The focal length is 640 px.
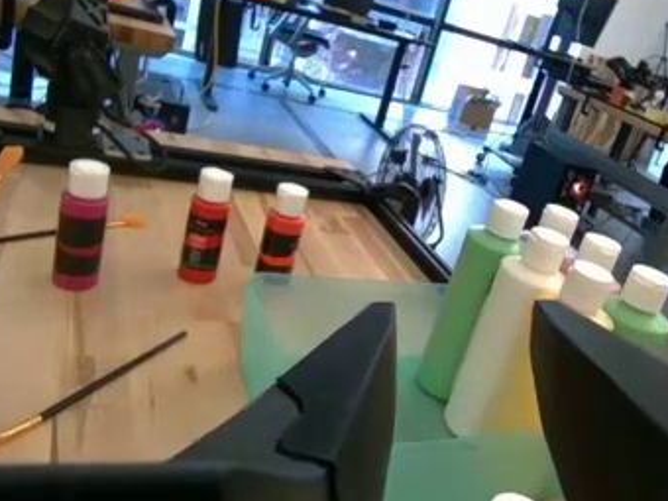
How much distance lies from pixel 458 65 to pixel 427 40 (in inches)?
13.89

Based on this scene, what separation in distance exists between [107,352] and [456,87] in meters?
4.975

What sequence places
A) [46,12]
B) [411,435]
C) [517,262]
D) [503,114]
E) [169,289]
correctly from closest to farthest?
[517,262], [411,435], [169,289], [46,12], [503,114]

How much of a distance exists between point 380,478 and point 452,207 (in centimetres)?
348.2

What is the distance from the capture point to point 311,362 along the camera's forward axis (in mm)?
82

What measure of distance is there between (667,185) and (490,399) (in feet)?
11.083

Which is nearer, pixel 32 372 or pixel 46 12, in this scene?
pixel 32 372

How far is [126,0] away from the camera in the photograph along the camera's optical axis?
1.882 m

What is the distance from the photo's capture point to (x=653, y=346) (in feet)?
1.279

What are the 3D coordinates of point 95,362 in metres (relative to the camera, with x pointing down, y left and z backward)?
(0.075, 0.158, -0.456)

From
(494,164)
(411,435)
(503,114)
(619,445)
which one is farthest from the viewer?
(503,114)

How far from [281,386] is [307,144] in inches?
151.30

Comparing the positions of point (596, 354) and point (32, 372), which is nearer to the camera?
point (596, 354)

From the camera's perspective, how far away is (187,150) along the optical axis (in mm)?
835

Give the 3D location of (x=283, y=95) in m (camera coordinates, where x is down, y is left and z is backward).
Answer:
(-1.191, 0.368, -4.934)

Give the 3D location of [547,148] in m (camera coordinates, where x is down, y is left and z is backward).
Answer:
(-0.578, -1.206, -3.472)

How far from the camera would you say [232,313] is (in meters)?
0.552

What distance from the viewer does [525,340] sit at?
1.351 feet

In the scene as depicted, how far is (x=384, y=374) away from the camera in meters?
0.084

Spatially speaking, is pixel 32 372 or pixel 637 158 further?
pixel 637 158

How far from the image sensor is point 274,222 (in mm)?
570

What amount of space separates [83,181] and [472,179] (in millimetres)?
3753

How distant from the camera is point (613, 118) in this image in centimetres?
335.6
